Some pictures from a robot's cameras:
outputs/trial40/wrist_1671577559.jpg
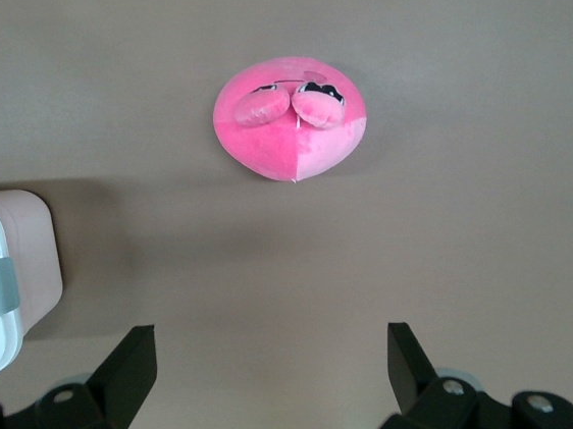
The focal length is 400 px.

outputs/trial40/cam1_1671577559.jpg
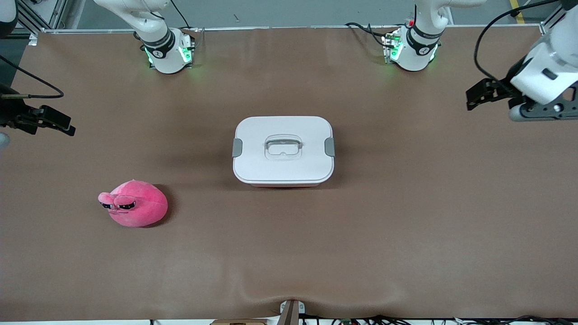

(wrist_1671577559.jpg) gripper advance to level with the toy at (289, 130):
27.7 centimetres
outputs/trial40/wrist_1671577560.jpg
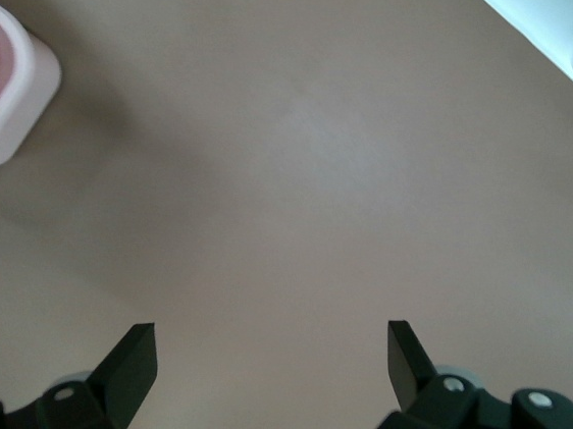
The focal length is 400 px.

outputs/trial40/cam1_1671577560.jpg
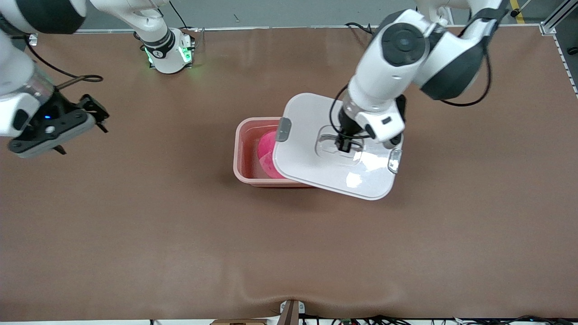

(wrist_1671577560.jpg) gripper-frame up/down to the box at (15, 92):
up: 12.9 centimetres
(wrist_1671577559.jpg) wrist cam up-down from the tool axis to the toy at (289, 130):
up: 8.8 centimetres
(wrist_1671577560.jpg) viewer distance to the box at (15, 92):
41.1 centimetres
